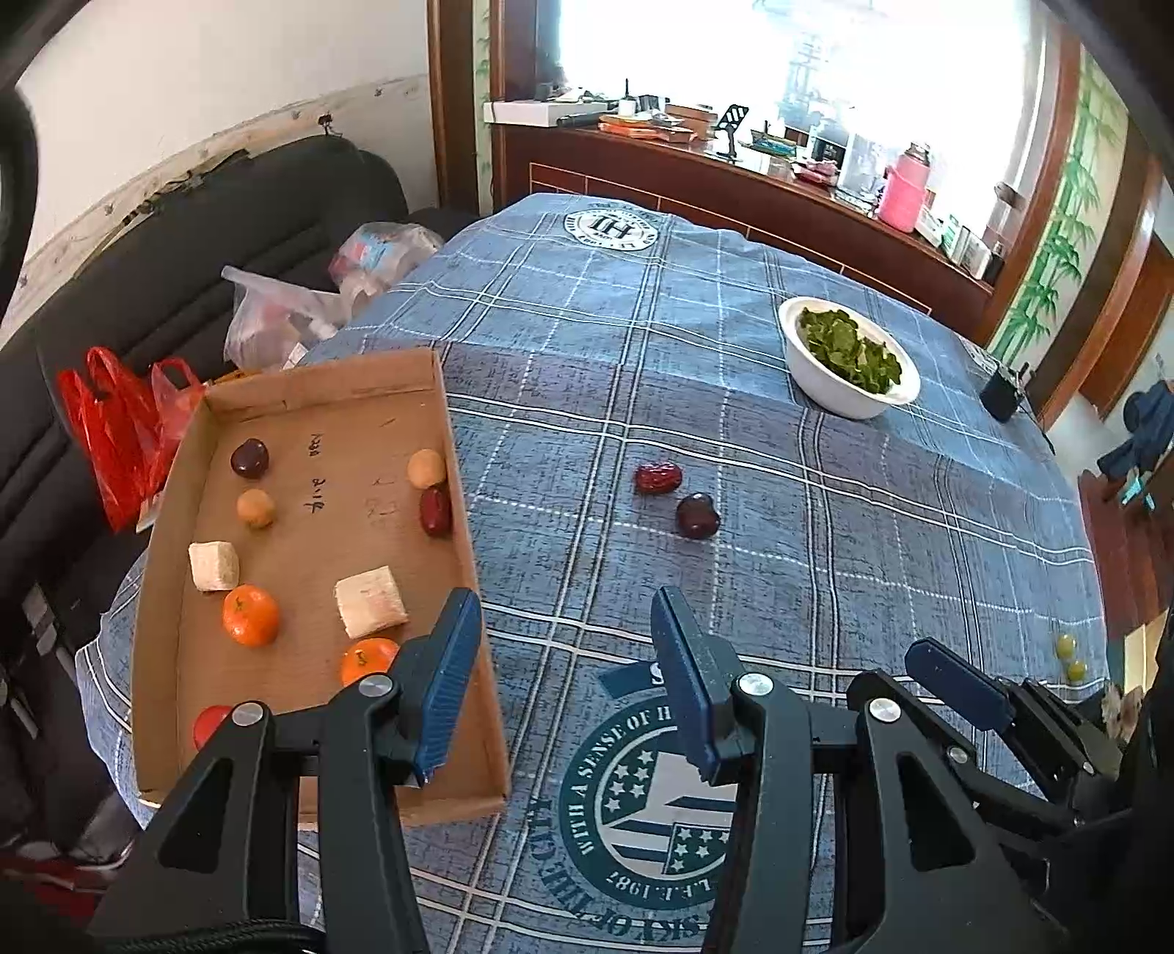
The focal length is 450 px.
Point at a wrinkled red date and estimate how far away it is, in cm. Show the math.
Position in the image: (654, 478)
Opposite edges: (634, 480), (682, 476)
Size in the image = √((682 − 634)² + (480 − 476)²) = 48 px
Physical size ≈ 3.2 cm
Depth = focal length × physical size ÷ size in the image = 450 × 3.2 ÷ 48 = 30.0 cm
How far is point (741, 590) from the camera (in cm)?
25.2
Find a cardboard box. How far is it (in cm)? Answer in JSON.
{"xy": [340, 428], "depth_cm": 30.5}
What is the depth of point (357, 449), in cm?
29.5
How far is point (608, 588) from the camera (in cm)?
25.1
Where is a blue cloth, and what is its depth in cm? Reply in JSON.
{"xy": [931, 518], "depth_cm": 28.8}
